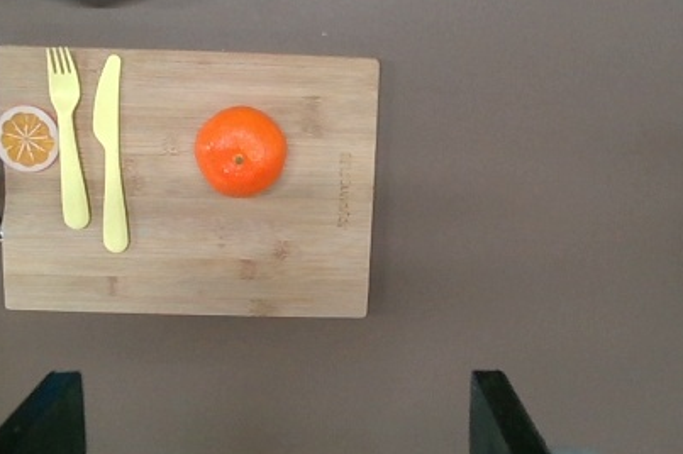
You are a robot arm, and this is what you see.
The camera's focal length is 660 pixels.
Which of the orange located at column 241, row 148 or the cutting board located at column 278, row 253 would a compact lightbox more easily hold for photographing?
Answer:
The orange.
Would making a life-size cutout of the orange located at column 241, row 148 as large as the cutting board located at column 278, row 253 really is require scaling it down?
Answer:
No.
